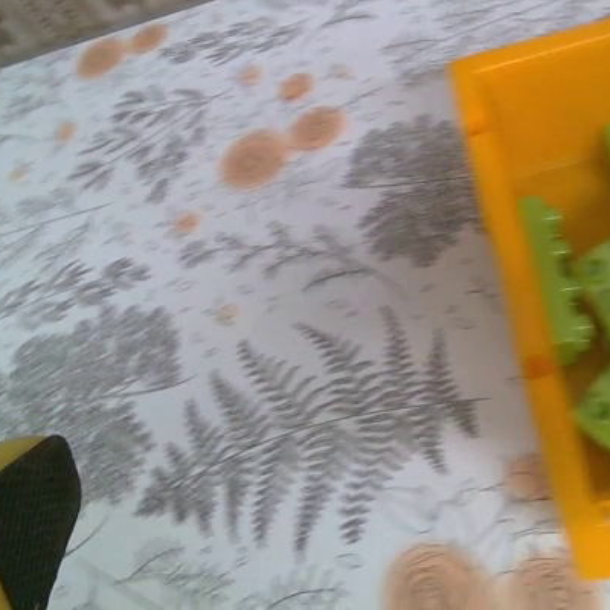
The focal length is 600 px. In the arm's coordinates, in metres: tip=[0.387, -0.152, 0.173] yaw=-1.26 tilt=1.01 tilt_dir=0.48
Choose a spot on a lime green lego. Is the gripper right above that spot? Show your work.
Lime green lego: at (571, 327)
Going straight down, the gripper lands at: (470, 540)
Error right in the picture ≈ 0.046 m
Error up in the picture ≈ 0.066 m
Picture right, in the arm's axes = (cos(yaw), sin(yaw)) = (cos(-1.26), sin(-1.26)) = (0.306, -0.952)
Picture up, in the arm's axes = (-sin(yaw), cos(yaw)) = (0.952, 0.306)
Move = error right × picture right + error up × picture up = 0.046 × (0.306, -0.952) + 0.066 × (0.952, 0.306) = (0.077, -0.024) m
Goal = tip + move = (0.387, -0.152) + (0.077, -0.024) = (0.464, -0.176) m
Length of the move = √(0.077² + (-0.024)²) = 0.081 m
Lined up (within 0.02 m)? 0.081 ≥ 0.02, so no
